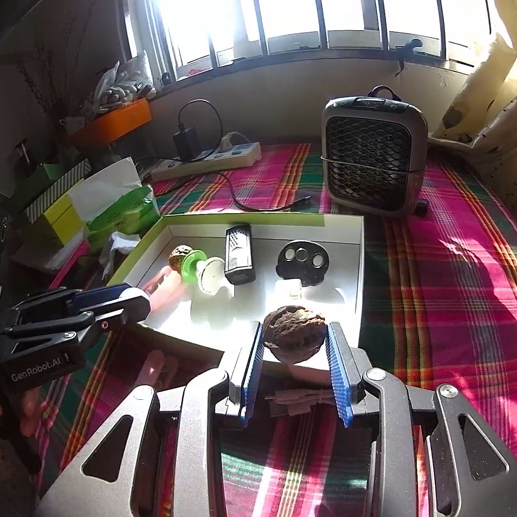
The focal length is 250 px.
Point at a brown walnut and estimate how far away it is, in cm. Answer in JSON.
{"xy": [294, 334], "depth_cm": 10.5}
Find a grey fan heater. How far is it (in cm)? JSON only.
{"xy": [373, 158], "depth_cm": 22.0}
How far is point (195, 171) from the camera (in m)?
0.450
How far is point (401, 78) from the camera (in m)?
0.379
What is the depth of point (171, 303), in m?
0.220
